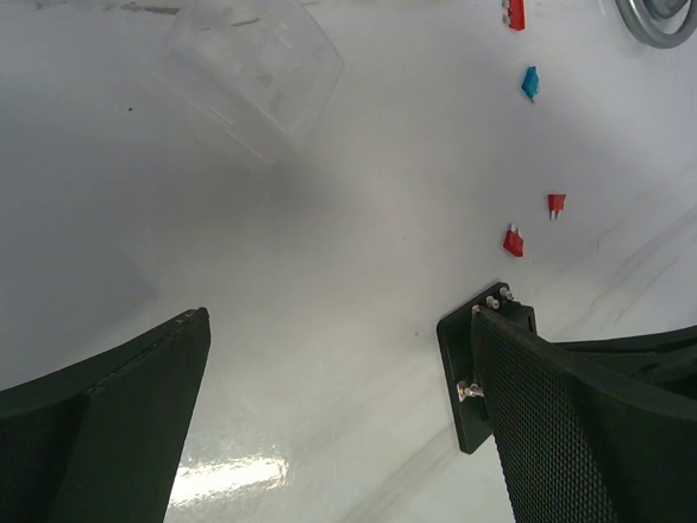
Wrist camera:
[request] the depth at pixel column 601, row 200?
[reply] ~40.4 cm.
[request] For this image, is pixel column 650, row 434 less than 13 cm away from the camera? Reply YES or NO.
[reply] YES.
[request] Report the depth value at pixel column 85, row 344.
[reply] ~14.6 cm.
